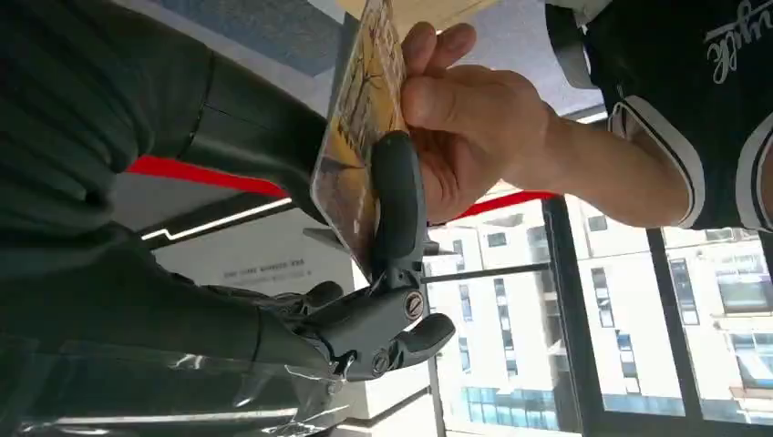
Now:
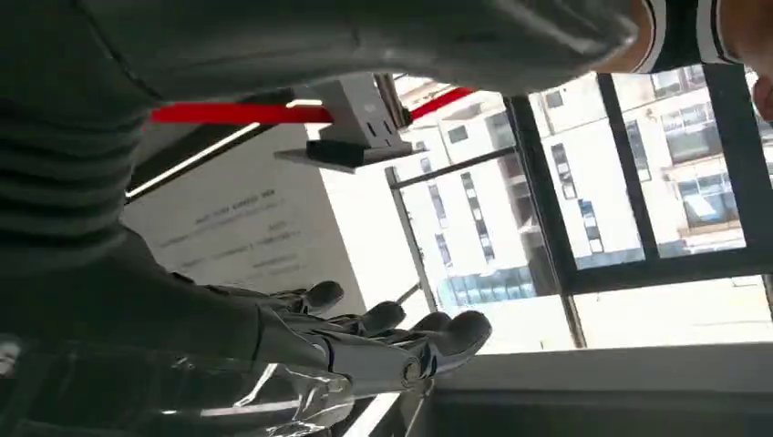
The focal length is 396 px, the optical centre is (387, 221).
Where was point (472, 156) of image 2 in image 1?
[508, 264]
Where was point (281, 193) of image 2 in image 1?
[308, 265]
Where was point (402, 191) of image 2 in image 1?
[429, 286]
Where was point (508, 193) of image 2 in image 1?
[541, 308]
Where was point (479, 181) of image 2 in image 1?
[511, 290]
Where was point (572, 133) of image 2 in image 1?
[612, 260]
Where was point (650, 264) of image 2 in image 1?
[690, 423]
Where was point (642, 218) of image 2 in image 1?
[683, 366]
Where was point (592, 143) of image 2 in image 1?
[634, 273]
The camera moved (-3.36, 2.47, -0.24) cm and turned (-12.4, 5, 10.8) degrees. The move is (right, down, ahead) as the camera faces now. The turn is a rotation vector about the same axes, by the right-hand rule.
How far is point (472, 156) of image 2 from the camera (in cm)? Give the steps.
Match in image 1: (508, 264)
Lens distortion: small
Corrected for the turn = (508, 264) rotated by (12.4, -5, -10.8) degrees = (470, 159)
Parallax in y = 159 - 156 = 3 px, too small to triangulate
Depth: about 365.7 cm
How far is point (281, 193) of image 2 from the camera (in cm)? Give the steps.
Match in image 1: (308, 265)
Lens distortion: small
Corrected for the turn = (308, 265) rotated by (12.4, -5, -10.8) degrees = (274, 197)
Parallax in x = 274 - 281 = -7 px, too small to triangulate
Depth: about 341.5 cm
